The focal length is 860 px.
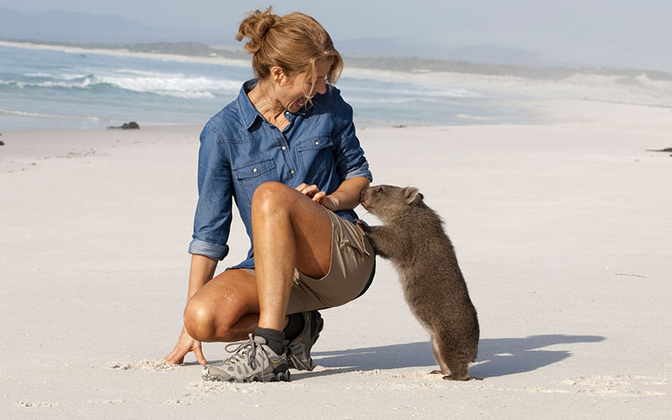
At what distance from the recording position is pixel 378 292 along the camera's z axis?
5.97 metres

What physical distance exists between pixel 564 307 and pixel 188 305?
278 cm

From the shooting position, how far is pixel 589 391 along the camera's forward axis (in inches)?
146

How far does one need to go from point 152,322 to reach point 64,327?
1.66 ft

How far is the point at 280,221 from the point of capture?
3.65 metres

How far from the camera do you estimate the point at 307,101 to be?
422 centimetres

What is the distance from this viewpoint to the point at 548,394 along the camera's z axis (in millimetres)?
3666

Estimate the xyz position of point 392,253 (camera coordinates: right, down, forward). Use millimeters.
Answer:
(273, 208, 4156)

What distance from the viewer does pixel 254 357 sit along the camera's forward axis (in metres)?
3.65

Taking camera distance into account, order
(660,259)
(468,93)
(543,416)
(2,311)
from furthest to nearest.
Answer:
(468,93)
(660,259)
(2,311)
(543,416)

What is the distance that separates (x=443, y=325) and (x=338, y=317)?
54.2 inches

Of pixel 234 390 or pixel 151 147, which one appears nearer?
pixel 234 390

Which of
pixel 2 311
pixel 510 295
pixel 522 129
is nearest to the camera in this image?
pixel 2 311

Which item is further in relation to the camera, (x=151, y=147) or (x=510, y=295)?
(x=151, y=147)

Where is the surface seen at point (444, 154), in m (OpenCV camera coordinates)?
(1.92, -0.98, 15.20)

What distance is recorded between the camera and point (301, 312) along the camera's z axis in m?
4.11

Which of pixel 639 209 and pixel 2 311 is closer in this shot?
pixel 2 311

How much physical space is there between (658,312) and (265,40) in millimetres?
3131

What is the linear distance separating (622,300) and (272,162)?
2.87 metres

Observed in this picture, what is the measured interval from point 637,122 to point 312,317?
2479cm

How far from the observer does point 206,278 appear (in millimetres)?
4137

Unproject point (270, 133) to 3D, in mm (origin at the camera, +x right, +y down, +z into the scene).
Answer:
(-318, -366, 4156)

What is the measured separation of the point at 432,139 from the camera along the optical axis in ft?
60.0
